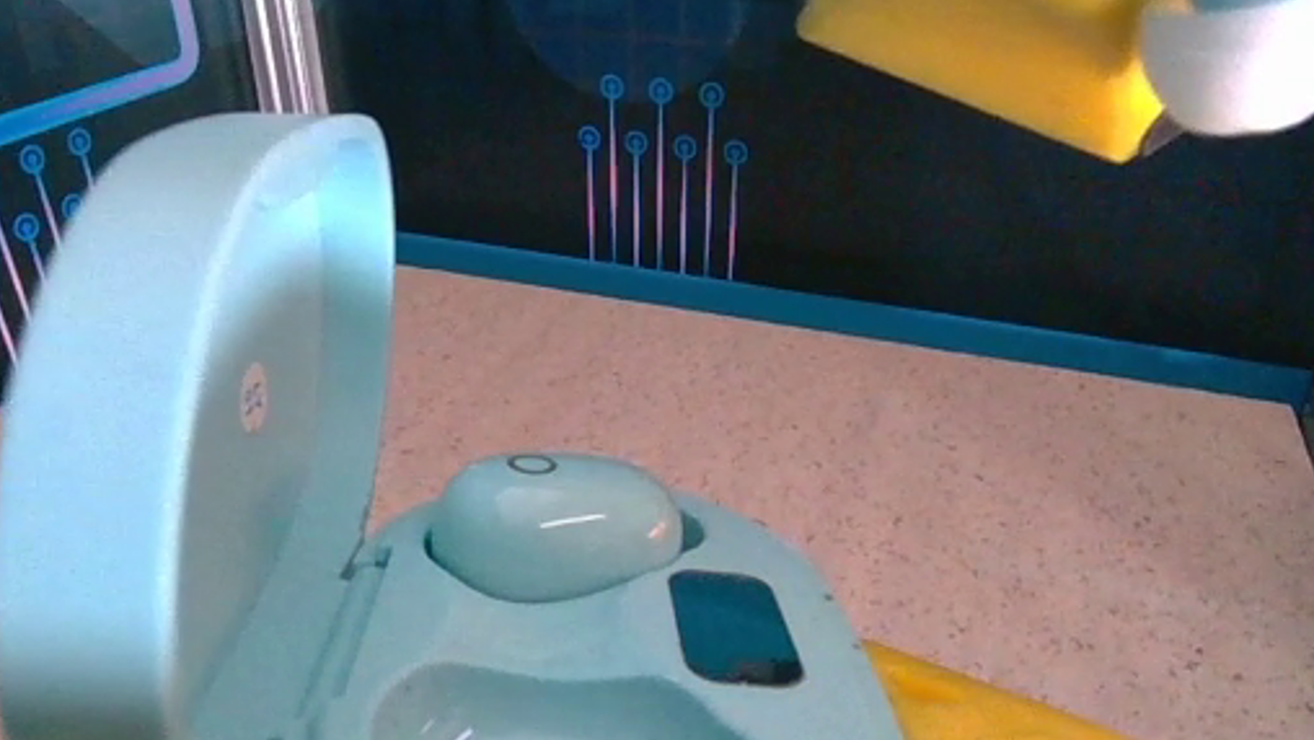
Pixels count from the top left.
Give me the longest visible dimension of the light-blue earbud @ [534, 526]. Best guess, 2.0 cm.
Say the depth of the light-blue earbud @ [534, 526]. Estimated at 7.7 cm.
